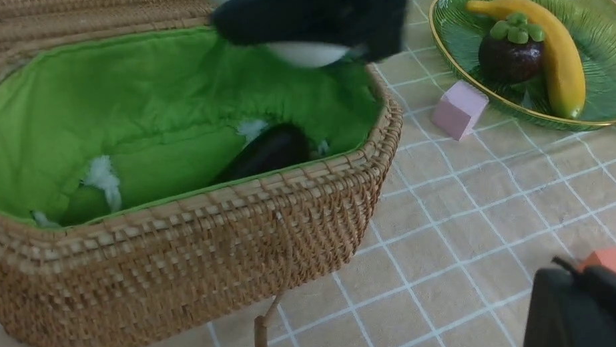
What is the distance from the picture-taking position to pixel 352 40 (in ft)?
0.81

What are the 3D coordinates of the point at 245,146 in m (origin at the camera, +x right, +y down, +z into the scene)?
(-0.049, -0.021, 0.475)

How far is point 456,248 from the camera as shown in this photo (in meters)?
0.49

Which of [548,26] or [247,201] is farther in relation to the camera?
[548,26]

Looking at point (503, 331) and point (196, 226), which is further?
point (503, 331)

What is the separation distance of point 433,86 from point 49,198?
379 mm

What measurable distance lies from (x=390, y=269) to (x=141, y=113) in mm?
222

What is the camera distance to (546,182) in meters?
0.55

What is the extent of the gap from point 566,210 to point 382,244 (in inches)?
7.16

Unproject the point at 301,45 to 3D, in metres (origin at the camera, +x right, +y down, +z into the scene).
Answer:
(-0.003, -0.057, 0.269)

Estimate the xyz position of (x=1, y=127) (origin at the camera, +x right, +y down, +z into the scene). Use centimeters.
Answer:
(-17.8, -2.7, 36.1)

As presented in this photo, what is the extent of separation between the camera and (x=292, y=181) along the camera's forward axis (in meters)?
0.35

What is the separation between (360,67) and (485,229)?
0.632 ft

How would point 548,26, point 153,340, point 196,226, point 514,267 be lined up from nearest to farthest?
point 196,226 → point 153,340 → point 514,267 → point 548,26

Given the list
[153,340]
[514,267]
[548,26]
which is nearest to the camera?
[153,340]

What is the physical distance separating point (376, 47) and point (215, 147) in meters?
0.24

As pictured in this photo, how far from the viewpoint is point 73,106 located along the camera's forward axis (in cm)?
41.4

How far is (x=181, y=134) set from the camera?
0.47 m

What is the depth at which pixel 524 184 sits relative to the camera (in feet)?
1.79

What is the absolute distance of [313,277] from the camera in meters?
0.44

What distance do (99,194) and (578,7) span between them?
554 mm

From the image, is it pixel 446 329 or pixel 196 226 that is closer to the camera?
pixel 196 226

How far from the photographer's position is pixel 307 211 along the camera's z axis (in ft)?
1.17
